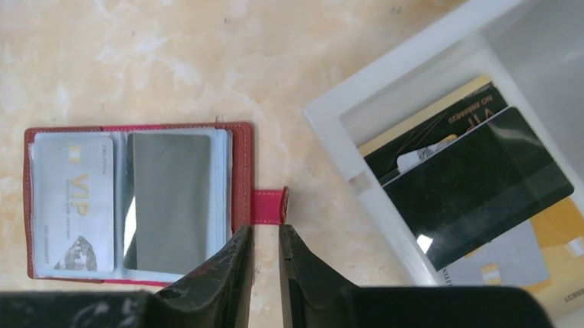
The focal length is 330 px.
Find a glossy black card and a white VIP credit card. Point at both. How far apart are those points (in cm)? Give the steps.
Glossy black card: at (492, 180), depth ≈ 17.1 cm
White VIP credit card: at (72, 180), depth ≈ 21.0 cm
Difference across the image ≈ 24.5 cm
Depth difference = 21.0 − 17.1 = 3.9 cm
Distance = √(difference across the image² + depth difference²) = √(24.5² + 3.9²) = 24.8 cm
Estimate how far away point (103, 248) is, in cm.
20.9
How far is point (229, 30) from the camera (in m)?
0.204
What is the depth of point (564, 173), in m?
0.179
